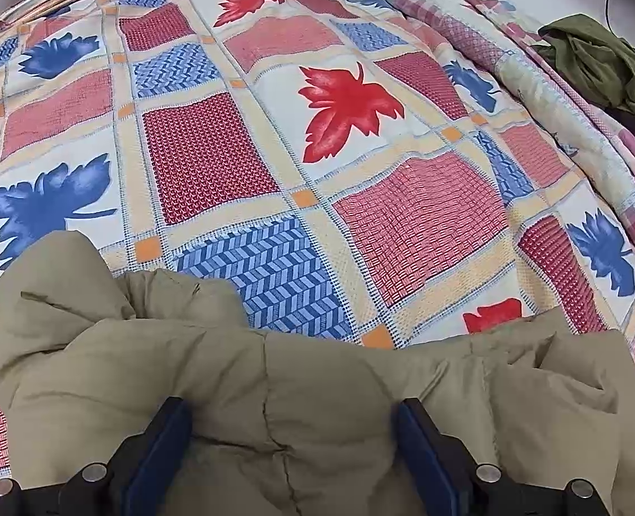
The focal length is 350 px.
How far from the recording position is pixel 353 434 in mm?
114

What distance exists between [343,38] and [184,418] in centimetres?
47.1

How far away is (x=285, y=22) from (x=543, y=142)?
0.392 meters

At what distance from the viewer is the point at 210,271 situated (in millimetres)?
214

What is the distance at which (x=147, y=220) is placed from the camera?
232mm

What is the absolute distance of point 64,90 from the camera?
0.984 feet

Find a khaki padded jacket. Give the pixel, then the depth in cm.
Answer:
(291, 407), 11.5 cm

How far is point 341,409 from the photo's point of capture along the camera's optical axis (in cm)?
11.7

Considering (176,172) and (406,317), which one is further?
(176,172)

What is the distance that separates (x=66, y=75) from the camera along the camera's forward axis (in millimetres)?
308

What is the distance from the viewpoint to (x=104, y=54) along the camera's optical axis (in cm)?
33.4

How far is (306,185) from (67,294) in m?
0.195

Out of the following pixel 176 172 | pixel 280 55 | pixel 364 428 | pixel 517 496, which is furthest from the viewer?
pixel 280 55

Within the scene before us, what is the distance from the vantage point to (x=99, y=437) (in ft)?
0.298

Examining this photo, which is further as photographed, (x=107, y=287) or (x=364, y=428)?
(x=107, y=287)

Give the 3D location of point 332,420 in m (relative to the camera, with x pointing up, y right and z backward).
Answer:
(-0.057, 0.006, -0.115)

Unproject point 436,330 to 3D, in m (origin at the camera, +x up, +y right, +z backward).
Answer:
(-0.045, 0.078, -0.214)

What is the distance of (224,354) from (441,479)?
0.286 ft
